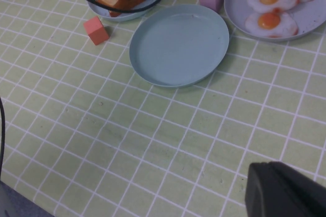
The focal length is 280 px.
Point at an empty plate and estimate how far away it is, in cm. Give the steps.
Location: (179, 46)
Edge pixels: (129, 57), (229, 34)
Apparent size = sqrt((229 - 129)**2 + (57 - 34)**2) = 103 px
True size ~ 18.9 cm
Depth = focal length * true size / apparent size = 280 * 18.9 / 103 = 51.4 cm
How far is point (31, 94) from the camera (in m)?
0.585
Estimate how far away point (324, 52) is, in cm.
46.4
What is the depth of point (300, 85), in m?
0.451
